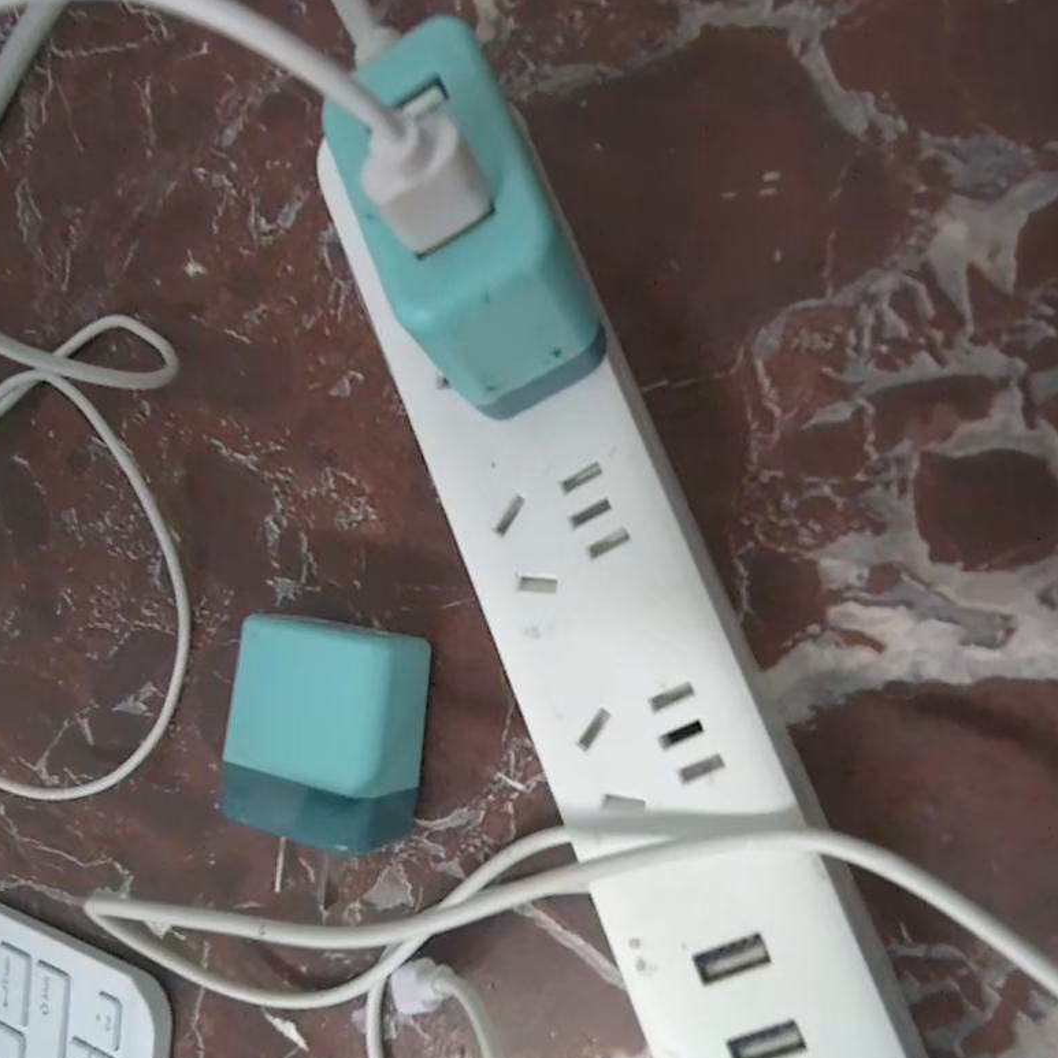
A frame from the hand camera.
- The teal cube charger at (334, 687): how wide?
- That'd be about 4.5 cm.
